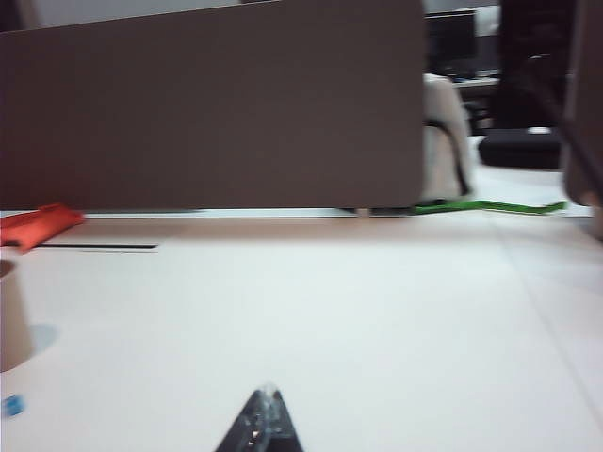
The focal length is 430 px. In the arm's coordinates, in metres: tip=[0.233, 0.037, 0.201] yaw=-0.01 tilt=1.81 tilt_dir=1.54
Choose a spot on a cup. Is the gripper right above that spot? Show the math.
Cup: pixel (12, 320)
Where the gripper would land: below the picture
Offset right in the picture ≈ -0.288 m
Offset up in the picture ≈ 0.280 m
Picture right, in the arm's axes = (cos(yaw), sin(yaw)) = (cos(-0.01), sin(-0.01)) = (1.000, -0.010)
Picture up, in the arm's axes = (-sin(yaw), cos(yaw)) = (0.010, 1.000)
Move = offset right · picture right + offset up · picture up = -0.288 · (1.000, -0.010) + 0.280 · (0.010, 1.000) = (-0.285, 0.283) m
Target = tip + move = (0.233, 0.037) + (-0.285, 0.283) = (-0.052, 0.320) m
Length of the move = √((-0.285)² + 0.283²) = 0.402 m
Lined up (within 0.02 m)? 0.402 ≥ 0.02, so no
